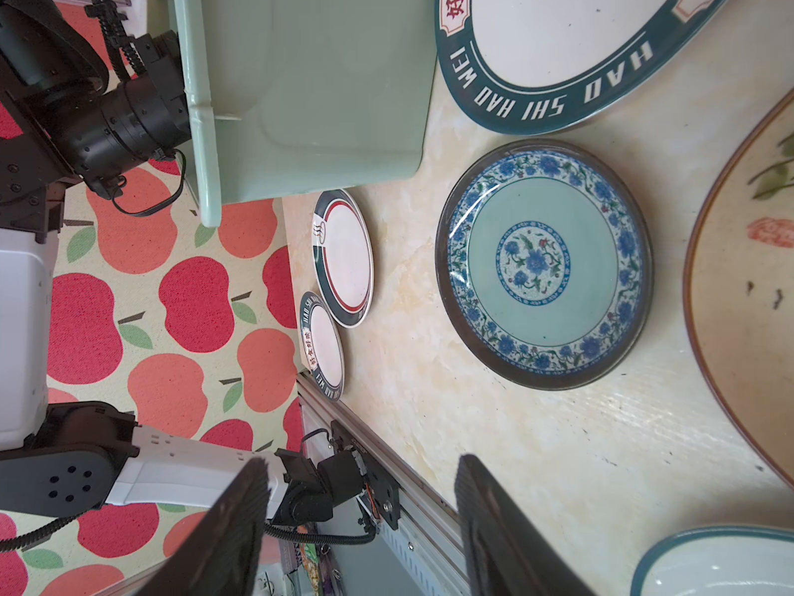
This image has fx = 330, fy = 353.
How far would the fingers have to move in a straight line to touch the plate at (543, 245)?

Approximately 7.3 inches.

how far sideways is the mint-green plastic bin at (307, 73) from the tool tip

For the mint-green plastic bin at (307, 73): 1.3 inches left.

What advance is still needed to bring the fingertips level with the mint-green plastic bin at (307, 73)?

7.6 inches in the pointing direction.

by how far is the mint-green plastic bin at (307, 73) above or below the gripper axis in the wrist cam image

4.1 inches up relative to the gripper axis.

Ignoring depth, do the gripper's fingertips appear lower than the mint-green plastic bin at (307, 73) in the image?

Yes.

